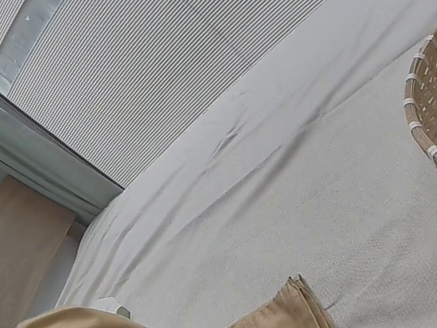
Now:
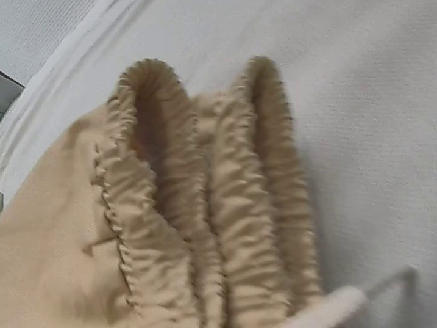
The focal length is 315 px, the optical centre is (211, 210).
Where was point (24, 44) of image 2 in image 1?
[124, 149]
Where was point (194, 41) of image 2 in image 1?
[339, 259]
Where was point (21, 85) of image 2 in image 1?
[120, 186]
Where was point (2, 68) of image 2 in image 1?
[101, 168]
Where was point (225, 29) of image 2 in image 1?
[365, 261]
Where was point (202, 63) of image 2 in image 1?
[351, 287]
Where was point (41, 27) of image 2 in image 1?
[139, 136]
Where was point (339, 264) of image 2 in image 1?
out of view
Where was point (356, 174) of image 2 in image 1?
out of view
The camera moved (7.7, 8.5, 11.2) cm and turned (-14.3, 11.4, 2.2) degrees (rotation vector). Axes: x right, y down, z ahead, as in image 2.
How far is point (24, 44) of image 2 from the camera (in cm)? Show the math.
Same point in image 1: (124, 149)
Lens distortion: too large to triangulate
Depth by eye ≈ 105.5 cm
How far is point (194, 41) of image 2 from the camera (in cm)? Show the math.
Same point in image 1: (339, 259)
Lens distortion: too large to triangulate
Depth by eye ≈ 20.5 cm
